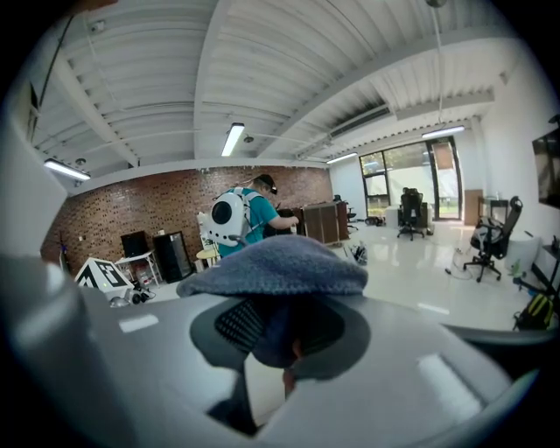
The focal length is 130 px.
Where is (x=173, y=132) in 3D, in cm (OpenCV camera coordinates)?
(-174.0, -138.9, 153.1)

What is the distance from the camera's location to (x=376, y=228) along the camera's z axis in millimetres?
3643

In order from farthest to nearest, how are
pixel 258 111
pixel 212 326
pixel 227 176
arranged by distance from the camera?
1. pixel 227 176
2. pixel 258 111
3. pixel 212 326

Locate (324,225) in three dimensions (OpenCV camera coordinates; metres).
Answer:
(0.909, 0.135, 2.779)

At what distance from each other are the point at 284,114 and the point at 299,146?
1729 millimetres

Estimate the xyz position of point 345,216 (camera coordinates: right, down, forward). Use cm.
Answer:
(139.2, -5.5, 275.5)

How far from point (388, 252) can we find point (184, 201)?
465.7 cm

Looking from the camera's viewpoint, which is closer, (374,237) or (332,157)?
(374,237)

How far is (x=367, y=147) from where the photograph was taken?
3.906 meters

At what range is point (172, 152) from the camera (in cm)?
242.4

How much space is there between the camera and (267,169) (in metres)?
3.932

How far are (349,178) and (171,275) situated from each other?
6680 mm

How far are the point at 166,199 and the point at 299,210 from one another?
318.4 centimetres

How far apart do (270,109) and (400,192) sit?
4.690 meters

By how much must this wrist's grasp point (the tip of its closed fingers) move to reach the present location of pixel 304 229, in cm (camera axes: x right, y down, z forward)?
(49.9, 17.7, 271.3)

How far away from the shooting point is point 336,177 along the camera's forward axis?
5436 millimetres

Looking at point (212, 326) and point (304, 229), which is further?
point (304, 229)

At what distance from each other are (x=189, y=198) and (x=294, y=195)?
3.156 metres

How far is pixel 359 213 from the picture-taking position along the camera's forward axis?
5005 mm

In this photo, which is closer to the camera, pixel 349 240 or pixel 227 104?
pixel 227 104

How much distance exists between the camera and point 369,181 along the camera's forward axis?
4.511 metres

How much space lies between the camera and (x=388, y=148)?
3569 millimetres

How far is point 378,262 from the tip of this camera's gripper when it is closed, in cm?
256.0

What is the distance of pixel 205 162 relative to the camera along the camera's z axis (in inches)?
117.79

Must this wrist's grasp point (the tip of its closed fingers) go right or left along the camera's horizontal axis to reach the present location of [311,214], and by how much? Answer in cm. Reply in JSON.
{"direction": "right", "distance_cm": 64.2}

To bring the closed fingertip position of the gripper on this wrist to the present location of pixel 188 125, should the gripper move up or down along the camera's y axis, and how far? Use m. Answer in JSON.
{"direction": "up", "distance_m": 1.727}

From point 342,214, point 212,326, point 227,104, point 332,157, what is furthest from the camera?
point 332,157
